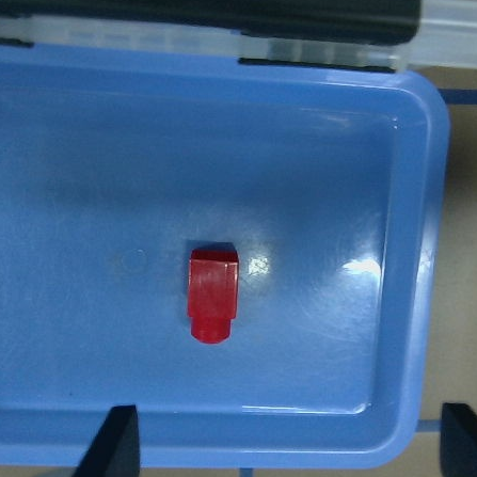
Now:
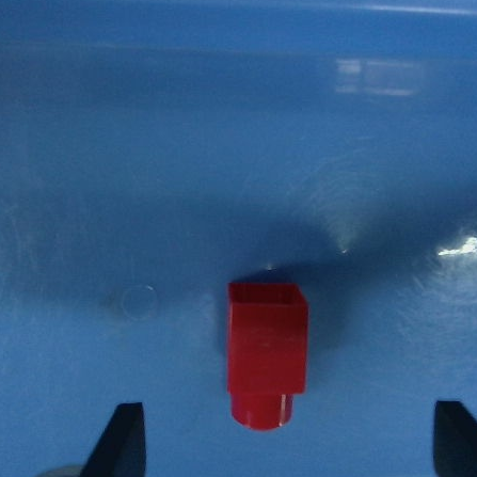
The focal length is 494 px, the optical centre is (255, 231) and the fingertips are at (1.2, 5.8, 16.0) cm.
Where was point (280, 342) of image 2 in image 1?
[221, 283]
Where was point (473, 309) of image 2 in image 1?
[357, 276]
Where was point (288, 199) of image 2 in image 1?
[235, 196]
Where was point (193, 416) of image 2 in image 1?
[167, 337]
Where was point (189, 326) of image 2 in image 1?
[166, 276]
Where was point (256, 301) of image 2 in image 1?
[208, 259]
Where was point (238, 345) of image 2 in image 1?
[195, 285]
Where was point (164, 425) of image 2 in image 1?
[148, 342]
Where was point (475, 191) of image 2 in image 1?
[359, 198]
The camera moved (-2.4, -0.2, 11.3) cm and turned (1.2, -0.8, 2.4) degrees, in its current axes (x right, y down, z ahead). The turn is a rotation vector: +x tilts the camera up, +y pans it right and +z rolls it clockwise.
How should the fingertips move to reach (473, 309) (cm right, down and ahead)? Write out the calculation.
Same point in image 1: (357, 276)
Lens distortion: small
With the camera's turn undone = (357, 276) rotated by (-1.2, 0.8, -2.4) degrees = (366, 282)
Shift in x = 366 − 473 = -107 px
Pixels from centre = 366 − 255 = 111 px
Depth = (focal length × move right − pixels from centre × move ahead) ÷ shift = (494 × (-2.4) − 111 × 11.3) ÷ (-107) = (-1185.6 − 1254.3) ÷ (-107) = -2439.9 ÷ (-107) = 22.8 cm
Right of the camera = (x − centre x) × depth ÷ focal length = (473 − 255) × 22.8 ÷ 494 = 10.1 cm
Down from the camera = (y − centre y) × depth ÷ focal length = (309 − 231) × 22.8 ÷ 494 = 3.6 cm
From the fingertips = (right, down, depth) − fingertips = (10.1, 3.6, 22.8) − (1.2, 5.8, 16.0) = (8.9, -2.2, 6.8) cm
Between the fingers? no
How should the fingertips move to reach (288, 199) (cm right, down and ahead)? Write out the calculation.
Same point in image 1: (235, 196)
Lens distortion: small
With the camera's turn undone = (235, 196) rotated by (-1.2, 0.8, -2.4) degrees = (241, 207)
Shift in x = 241 − 288 = -47 px
Pixels from centre = 241 − 255 = -14 px
Depth = (focal length × move right − pixels from centre × move ahead) ÷ shift = (494 × (-2.4) − (-14) × 11.3) ÷ (-47) = (-1185.6 − (-158.2)) ÷ (-47) = -1027.4 ÷ (-47) = 21.9 cm
Right of the camera = (x − centre x) × depth ÷ focal length = (288 − 255) × 21.9 ÷ 494 = 1.5 cm
Down from the camera = (y − centre y) × depth ÷ focal length = (199 − 231) × 21.9 ÷ 494 = -1.4 cm
From the fingertips = (right, down, depth) − fingertips = (1.5, -1.4, 21.9) − (1.2, 5.8, 16.0) = (0.3, -7.2, 5.9) cm
Between the fingers? no
